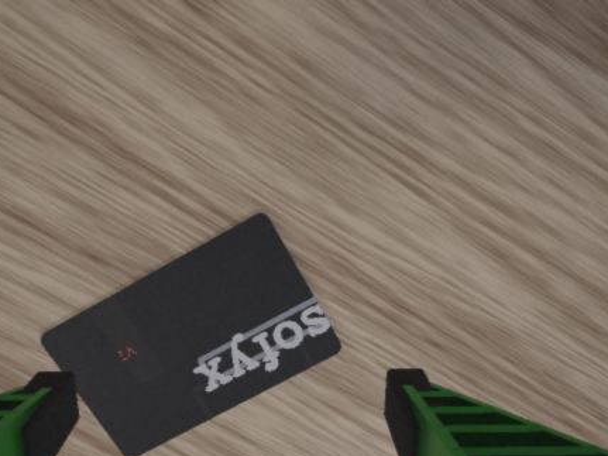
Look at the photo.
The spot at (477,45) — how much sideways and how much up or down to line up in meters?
That's 0.068m right and 0.076m up.
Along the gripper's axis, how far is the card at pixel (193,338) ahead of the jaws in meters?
It's 0.061m.
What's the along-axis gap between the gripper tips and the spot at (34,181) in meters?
Approximately 0.063m.
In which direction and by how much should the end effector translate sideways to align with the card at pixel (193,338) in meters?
From here, 0.018m left.
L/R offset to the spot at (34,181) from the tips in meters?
0.064m left, roughly.
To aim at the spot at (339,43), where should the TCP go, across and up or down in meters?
0.028m right and 0.077m up, roughly.
